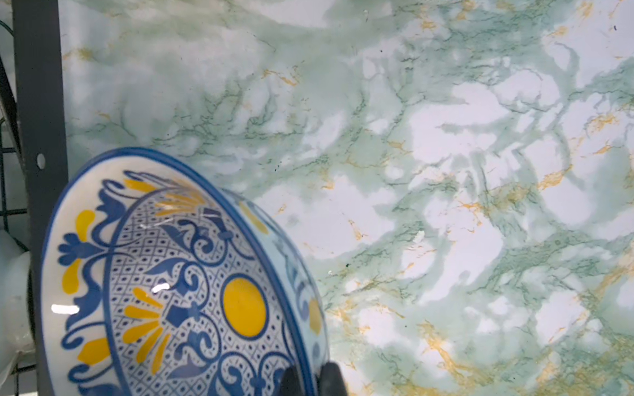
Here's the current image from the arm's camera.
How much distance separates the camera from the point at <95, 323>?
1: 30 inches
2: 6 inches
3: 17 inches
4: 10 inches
2
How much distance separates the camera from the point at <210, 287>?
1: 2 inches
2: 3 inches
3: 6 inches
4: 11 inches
3
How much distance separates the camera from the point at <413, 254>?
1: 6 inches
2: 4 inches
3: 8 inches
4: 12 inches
4
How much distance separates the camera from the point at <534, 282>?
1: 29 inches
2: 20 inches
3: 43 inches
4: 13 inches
4
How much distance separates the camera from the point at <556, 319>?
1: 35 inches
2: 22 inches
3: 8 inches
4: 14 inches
4
